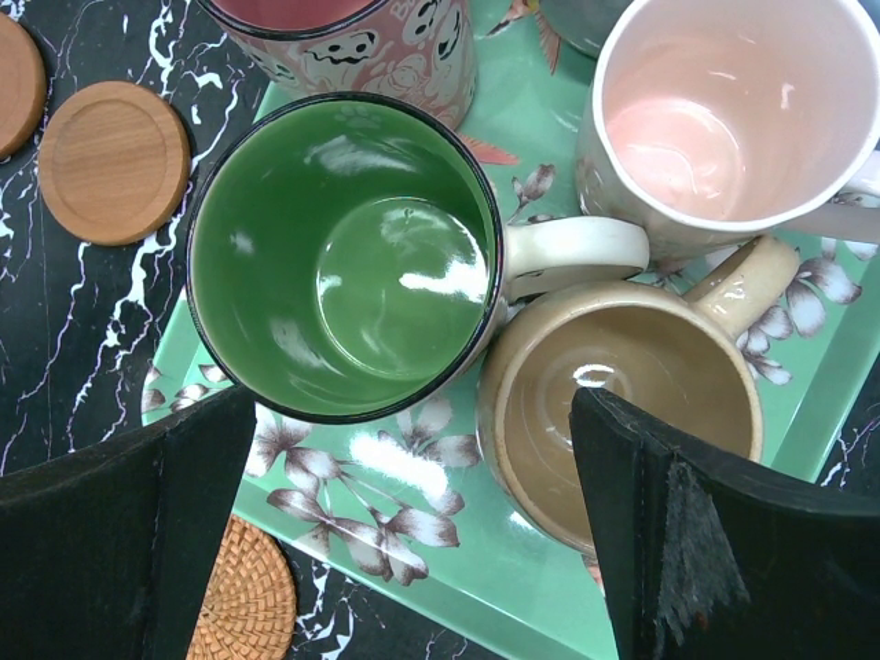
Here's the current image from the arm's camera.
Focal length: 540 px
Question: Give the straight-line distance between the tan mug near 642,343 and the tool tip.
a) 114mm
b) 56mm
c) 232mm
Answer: a)

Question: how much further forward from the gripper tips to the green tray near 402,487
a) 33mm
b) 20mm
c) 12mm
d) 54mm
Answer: a)

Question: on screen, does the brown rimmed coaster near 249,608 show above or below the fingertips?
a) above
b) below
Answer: b)

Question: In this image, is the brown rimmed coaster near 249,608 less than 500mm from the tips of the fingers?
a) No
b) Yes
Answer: b)

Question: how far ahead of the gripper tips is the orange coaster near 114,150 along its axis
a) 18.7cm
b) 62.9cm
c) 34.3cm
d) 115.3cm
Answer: a)

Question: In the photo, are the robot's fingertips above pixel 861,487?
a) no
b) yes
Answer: b)

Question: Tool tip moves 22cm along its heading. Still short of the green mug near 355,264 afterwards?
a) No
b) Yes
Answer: a)

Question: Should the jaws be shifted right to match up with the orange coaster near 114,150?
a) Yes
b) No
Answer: b)

